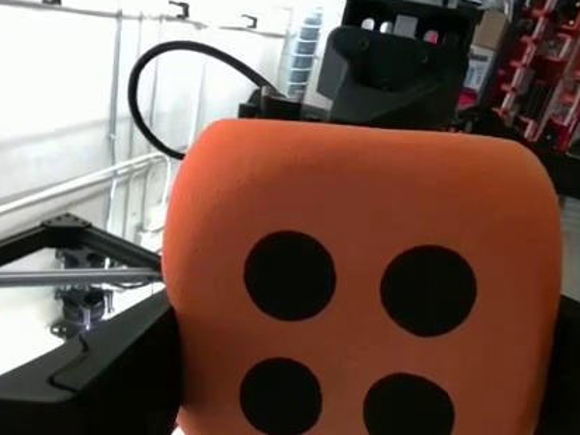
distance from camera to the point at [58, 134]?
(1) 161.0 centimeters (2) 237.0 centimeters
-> 2
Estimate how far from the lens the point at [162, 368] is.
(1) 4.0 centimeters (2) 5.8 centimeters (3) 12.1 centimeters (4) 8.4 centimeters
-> 4
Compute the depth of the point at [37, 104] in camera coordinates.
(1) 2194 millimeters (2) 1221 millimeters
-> 1
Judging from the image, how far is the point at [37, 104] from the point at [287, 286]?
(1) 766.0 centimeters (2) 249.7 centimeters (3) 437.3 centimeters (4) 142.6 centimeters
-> 2
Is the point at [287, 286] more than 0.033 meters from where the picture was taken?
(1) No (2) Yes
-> 2
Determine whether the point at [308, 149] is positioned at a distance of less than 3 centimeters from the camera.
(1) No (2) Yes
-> 1
